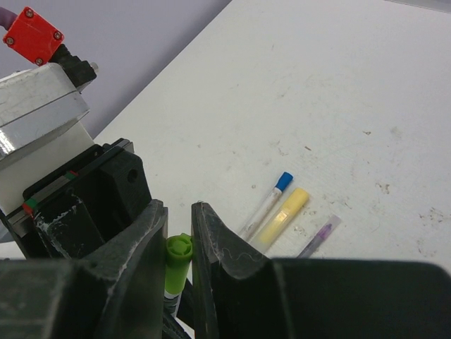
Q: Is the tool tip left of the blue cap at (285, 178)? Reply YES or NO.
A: YES
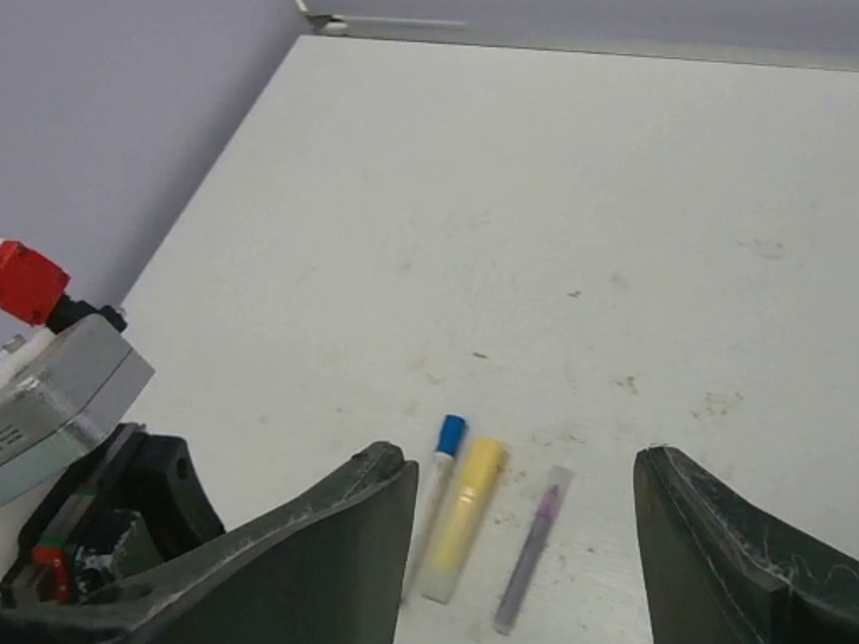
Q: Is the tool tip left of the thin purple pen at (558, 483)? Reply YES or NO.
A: YES
